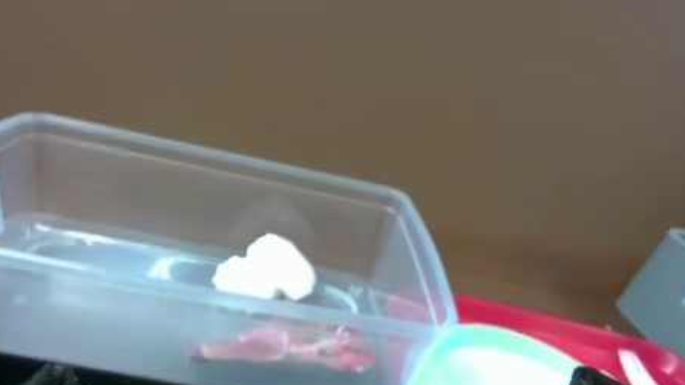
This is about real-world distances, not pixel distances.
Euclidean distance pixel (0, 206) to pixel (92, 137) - 0.082 m.
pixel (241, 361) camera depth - 0.263 m.
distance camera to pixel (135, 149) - 0.394 m.
